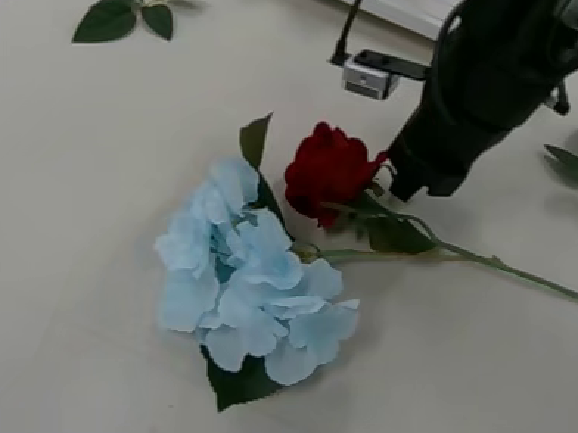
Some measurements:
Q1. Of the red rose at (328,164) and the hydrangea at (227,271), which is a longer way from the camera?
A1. the red rose

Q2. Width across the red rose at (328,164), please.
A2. Best guess: 6.1 centimetres.

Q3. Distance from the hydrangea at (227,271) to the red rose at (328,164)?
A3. They're about 12.5 centimetres apart.

